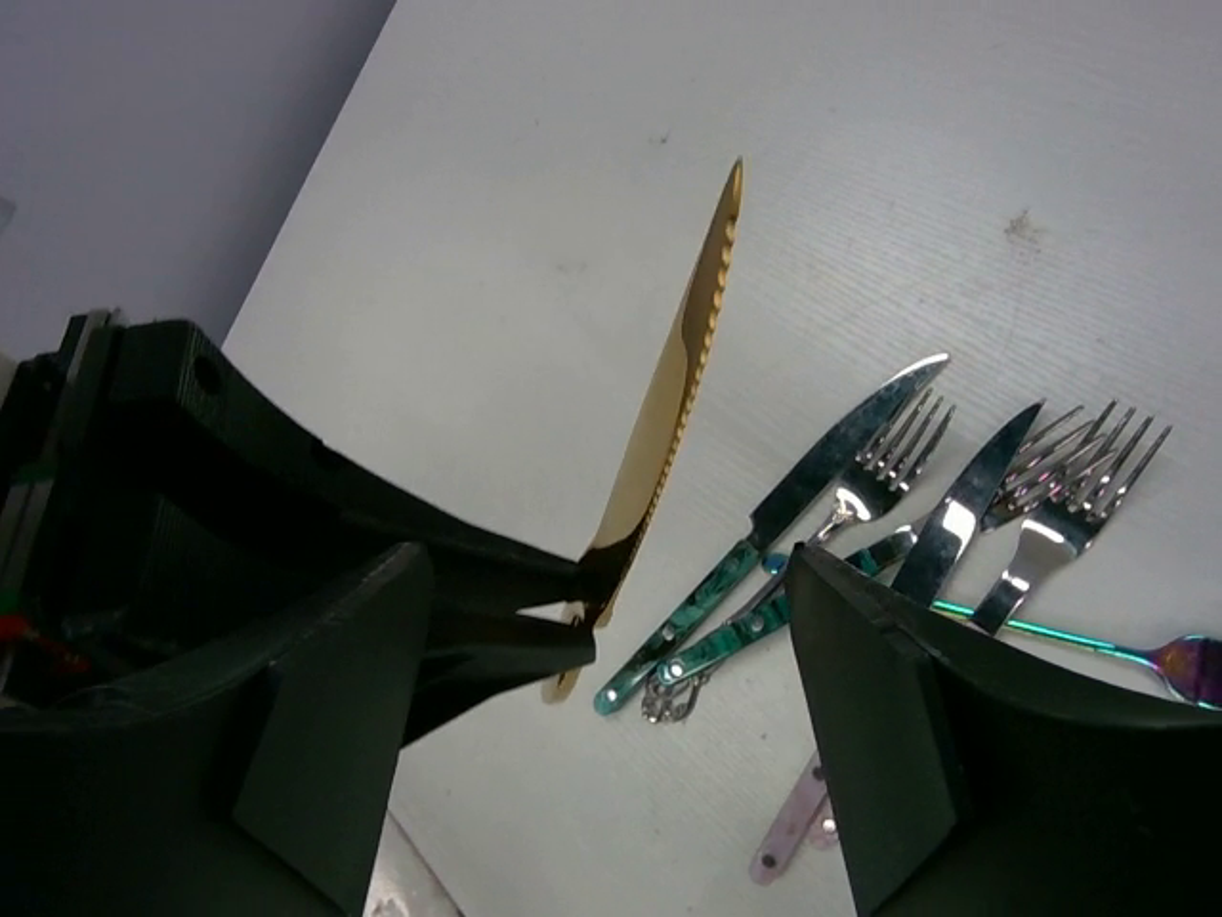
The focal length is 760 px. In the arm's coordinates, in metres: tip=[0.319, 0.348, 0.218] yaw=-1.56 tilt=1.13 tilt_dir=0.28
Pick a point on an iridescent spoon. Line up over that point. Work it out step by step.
Iridescent spoon: at (1186, 663)
Spot straight below the gripper: (853, 587)
Error right in the image ≈ 0.114 m
Error up in the image ≈ -0.029 m
Image right, in the arm's axes = (cos(yaw), sin(yaw)) = (cos(-1.56), sin(-1.56)) = (0.011, -1.000)
Image up, in the arm's axes = (-sin(yaw), cos(yaw)) = (1.000, 0.011)
Move = error right × image right + error up × image up = 0.114 × (0.011, -1.000) + (-0.029) × (1.000, 0.011) = (-0.028, -0.114) m
Goal = tip + move = (0.319, 0.348) + (-0.028, -0.114) = (0.291, 0.234) m
Length of the move = √((-0.028)² + (-0.114)²) = 0.117 m
Lined up before the move (within 0.02 m)? 0.117 ≥ 0.02, so no
